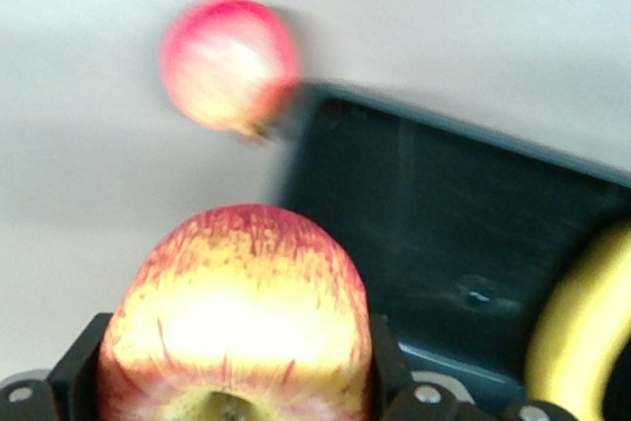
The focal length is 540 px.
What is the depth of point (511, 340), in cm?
38.5
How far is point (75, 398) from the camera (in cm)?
11.9
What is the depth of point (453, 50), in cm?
33.9
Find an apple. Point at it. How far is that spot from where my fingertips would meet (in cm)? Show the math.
Where the fingertips would meet: pixel (240, 353), depth ≈ 16.4 cm
Apple: pixel (236, 345), depth ≈ 11.2 cm
Ahead = object depth - fingertip depth = 11.2 - 16.4 = -5.2 cm
Right of the fingertips ≈ 0.3 cm
Down from the fingertips ≈ -2.1 cm
Straight-line distance = √(ahead² + right² + down²) = √((-5.2)² + 0.3² + (-2.1)²) = 5.6 cm
